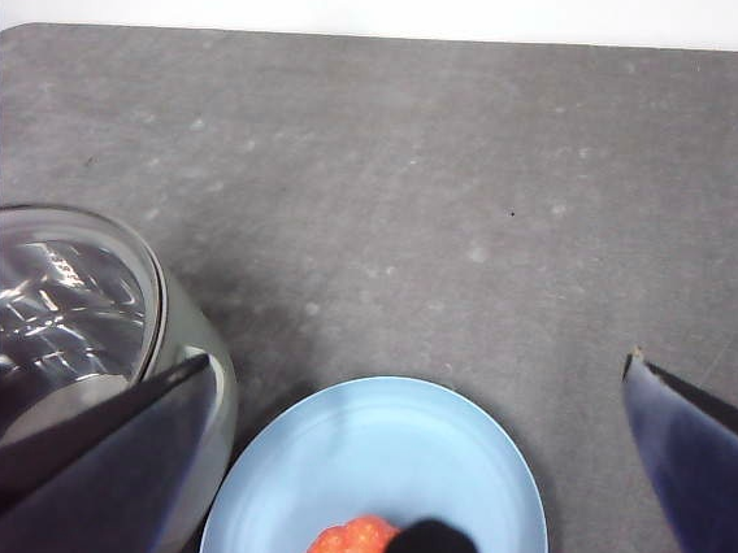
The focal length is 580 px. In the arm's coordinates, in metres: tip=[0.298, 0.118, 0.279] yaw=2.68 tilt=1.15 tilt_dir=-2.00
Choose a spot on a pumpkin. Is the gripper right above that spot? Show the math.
Pumpkin: pixel (352, 543)
Spot straight below the gripper: below the image
Offset right in the image ~ -0.047 m
Offset up in the image ~ 0.031 m
Image right, in the arm's axes = (cos(yaw), sin(yaw)) = (cos(2.68), sin(2.68)) = (-0.895, 0.445)
Image up, in the arm's axes = (-sin(yaw), cos(yaw)) = (-0.445, -0.895)
Move = offset right * image right + offset up * image up = -0.047 * (-0.895, 0.445) + 0.031 * (-0.445, -0.895) = (0.028, -0.049) m
Goal = tip + move = (0.298, 0.118) + (0.028, -0.049) = (0.326, 0.069) m
Length of the move = sqrt(0.028**2 + (-0.049)**2) = 0.056 m
Lined up (within 0.02 m)? 0.056 >= 0.02, so no
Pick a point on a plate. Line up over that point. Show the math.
Plate: pixel (385, 454)
Spot straight below the gripper: below the image
Offset right in the image ~ -0.038 m
Offset up in the image ~ 0.104 m
Image right, in the arm's axes = (cos(yaw), sin(yaw)) = (cos(2.68), sin(2.68)) = (-0.895, 0.445)
Image up, in the arm's axes = (-sin(yaw), cos(yaw)) = (-0.445, -0.895)
Move = offset right * image right + offset up * image up = -0.038 * (-0.895, 0.445) + 0.104 * (-0.445, -0.895) = (-0.012, -0.110) m
Goal = tip + move = (0.298, 0.118) + (-0.012, -0.110) = (0.286, 0.008) m
Length of the move = sqrt((-0.012)**2 + (-0.110)**2) = 0.111 m
Already lined up (within 0.02 m)? 0.111 >= 0.02, so no
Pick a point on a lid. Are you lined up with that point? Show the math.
Lid: pixel (60, 284)
Spot straight below the gripper: below the image
Offset right in the image ~ -0.250 m
Offset up in the image ~ 0.185 m
Image right, in the arm's axes = (cos(yaw), sin(yaw)) = (cos(2.68), sin(2.68)) = (-0.895, 0.445)
Image up, in the arm's axes = (-sin(yaw), cos(yaw)) = (-0.445, -0.895)
Move = offset right * image right + offset up * image up = -0.250 * (-0.895, 0.445) + 0.185 * (-0.445, -0.895) = (0.141, -0.277) m
Goal = tip + move = (0.298, 0.118) + (0.141, -0.277) = (0.439, -0.159) m
Length of the move = sqrt(0.141**2 + (-0.277)**2) = 0.311 m
Lined up (within 0.02 m)? 0.311 >= 0.02, so no
